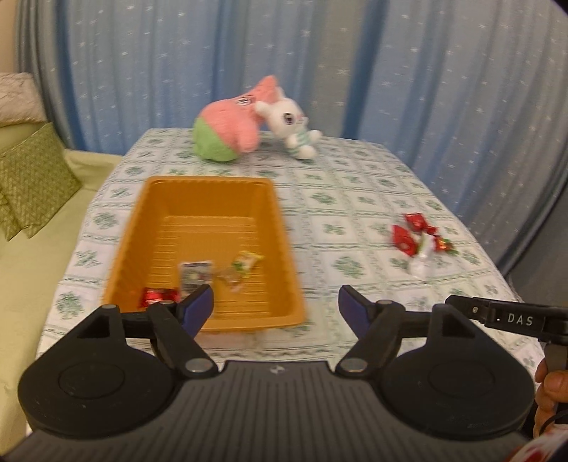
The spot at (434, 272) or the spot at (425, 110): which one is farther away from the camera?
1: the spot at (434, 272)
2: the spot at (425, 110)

2

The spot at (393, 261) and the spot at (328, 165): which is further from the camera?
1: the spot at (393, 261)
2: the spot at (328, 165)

2

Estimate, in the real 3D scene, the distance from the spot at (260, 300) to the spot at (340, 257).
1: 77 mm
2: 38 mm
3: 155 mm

3

